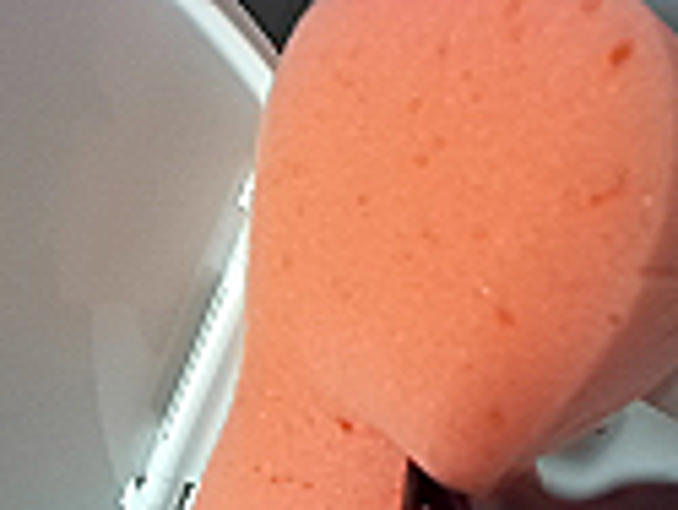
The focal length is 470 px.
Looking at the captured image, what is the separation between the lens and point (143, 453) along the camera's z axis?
10.26 inches

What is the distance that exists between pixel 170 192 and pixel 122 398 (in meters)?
0.109

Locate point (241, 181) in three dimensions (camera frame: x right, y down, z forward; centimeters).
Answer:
(-4.5, -3.4, 22.2)

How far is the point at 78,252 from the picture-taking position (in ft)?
0.671

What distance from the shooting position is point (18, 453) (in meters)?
0.229

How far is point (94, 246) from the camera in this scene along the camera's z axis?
0.678 ft

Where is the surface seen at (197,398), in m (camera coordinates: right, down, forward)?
(-0.069, 0.071, 0.239)

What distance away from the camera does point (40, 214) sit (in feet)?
0.632

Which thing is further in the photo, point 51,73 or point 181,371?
point 181,371

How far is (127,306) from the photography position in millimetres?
224

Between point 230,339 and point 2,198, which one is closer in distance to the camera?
point 2,198

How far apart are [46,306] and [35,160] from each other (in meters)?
0.063

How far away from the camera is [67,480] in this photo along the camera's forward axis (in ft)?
0.810

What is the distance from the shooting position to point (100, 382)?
0.763ft

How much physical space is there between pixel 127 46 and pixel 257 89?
51mm

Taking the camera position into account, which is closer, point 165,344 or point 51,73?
point 51,73

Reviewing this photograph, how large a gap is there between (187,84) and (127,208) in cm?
5.8

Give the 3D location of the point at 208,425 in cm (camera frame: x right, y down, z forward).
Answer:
(-6.6, 8.7, 24.5)

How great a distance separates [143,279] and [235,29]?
0.116m

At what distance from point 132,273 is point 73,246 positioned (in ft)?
0.086

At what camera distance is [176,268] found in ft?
0.741
